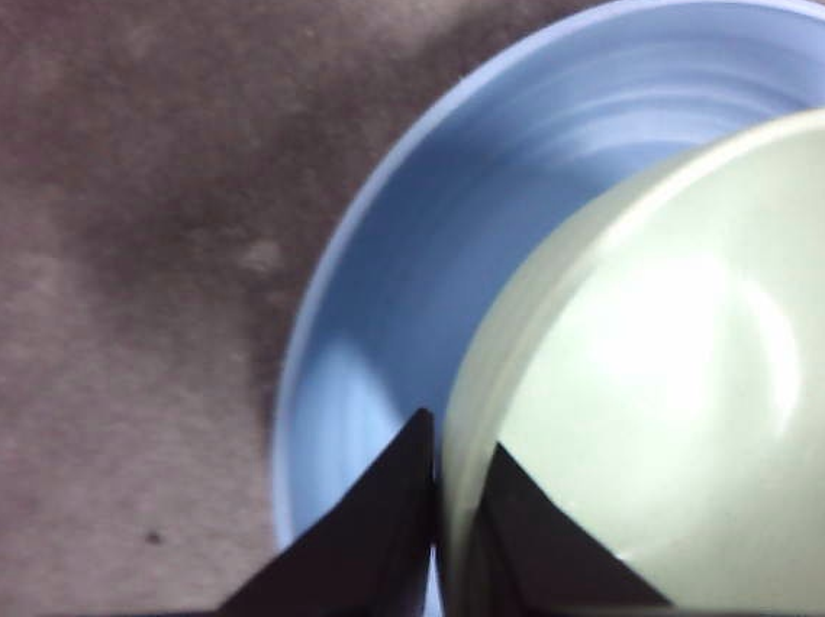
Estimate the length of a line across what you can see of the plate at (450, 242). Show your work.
True size ≈ 14.3 cm
Opposite edges: (280, 380), (808, 1)
Size in the image = √((808 - 280)² + (380 - 1)²) = 650 px
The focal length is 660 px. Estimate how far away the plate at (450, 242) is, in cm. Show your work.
Distance from the camera = focal length · true size / size in the image = 660 · 14.3 / 650 = 14.5 cm
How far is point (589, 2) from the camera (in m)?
0.165
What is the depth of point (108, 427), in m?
0.150
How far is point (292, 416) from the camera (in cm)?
14.1
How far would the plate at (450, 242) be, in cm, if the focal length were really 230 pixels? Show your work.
Distance from the camera = focal length · true size / size in the image = 230 · 14.3 / 650 = 5.1 cm
